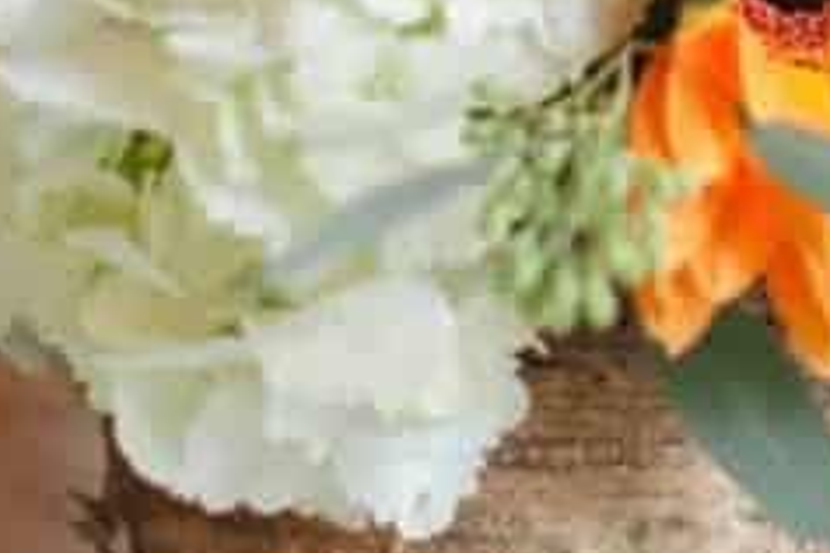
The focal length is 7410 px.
To fit around the seeded eucalyptus sprig at column 569, row 204, the fingers should spread 2.7 centimeters.
Along the camera's viewing axis, the seeded eucalyptus sprig at column 569, row 204 is 103.1 centimeters out.
